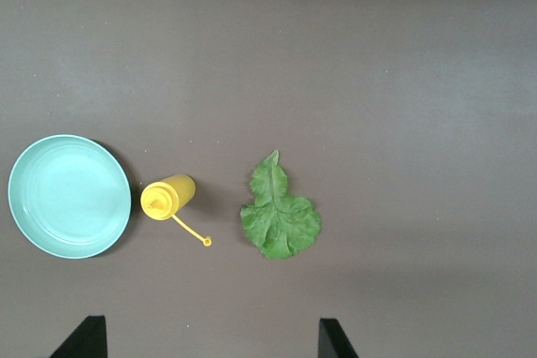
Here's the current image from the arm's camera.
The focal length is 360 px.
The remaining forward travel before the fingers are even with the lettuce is 407 millimeters.
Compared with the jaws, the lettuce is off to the right.
